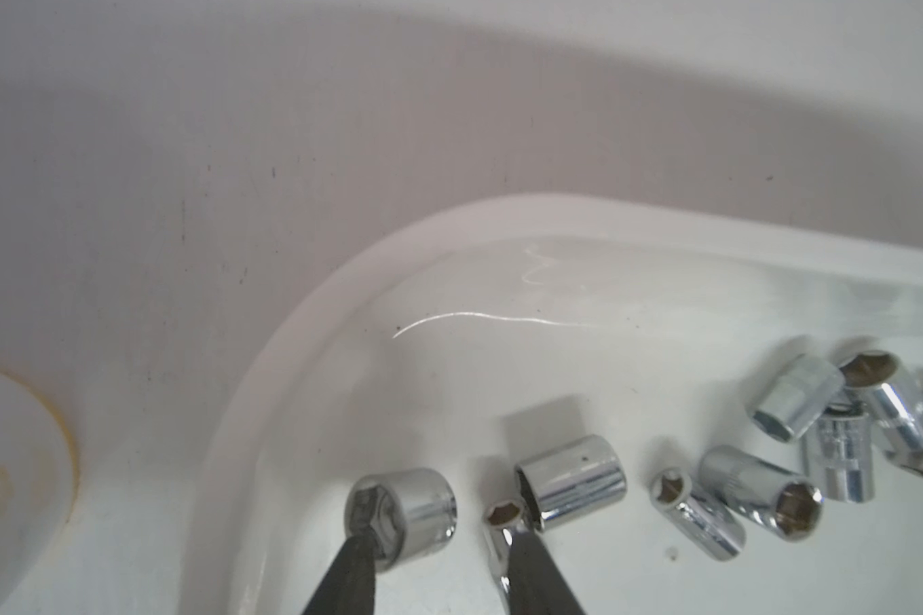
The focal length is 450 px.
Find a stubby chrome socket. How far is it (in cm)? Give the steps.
Location: (402, 516)
Edge pixels: (346, 535), (453, 494)
Size in pixels = sqrt((453 - 346)^2 + (535 - 494)^2) = 115 px
Physical size: about 2.8 cm
Distance from the camera = focal length * physical size / size in pixels = 450 * 2.8 / 115 = 11.0 cm
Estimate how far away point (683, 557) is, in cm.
14.4
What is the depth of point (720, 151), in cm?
15.0
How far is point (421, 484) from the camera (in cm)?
11.8
